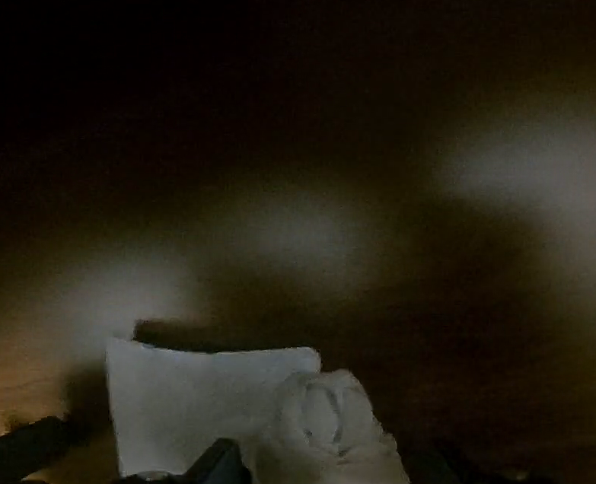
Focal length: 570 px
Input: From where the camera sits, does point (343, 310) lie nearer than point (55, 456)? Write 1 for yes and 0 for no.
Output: 1
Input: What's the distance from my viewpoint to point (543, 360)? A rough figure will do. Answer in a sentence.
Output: The camera is separated from point (543, 360) by 15 cm.
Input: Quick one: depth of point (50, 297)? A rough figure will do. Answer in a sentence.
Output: The distance between the camera and point (50, 297) comes out to 20 cm.
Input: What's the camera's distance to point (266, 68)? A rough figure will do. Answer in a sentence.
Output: As far as I can tell, point (266, 68) is 17 cm from the camera.
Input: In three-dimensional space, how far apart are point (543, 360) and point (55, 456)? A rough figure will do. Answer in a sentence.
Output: The direct distance between point (543, 360) and point (55, 456) works out to 18 cm.
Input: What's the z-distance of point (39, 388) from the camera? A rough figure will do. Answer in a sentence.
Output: Measured from the camera, point (39, 388) is 20 cm away.
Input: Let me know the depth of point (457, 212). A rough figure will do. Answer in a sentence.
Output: The distance between the camera and point (457, 212) comes out to 15 cm.
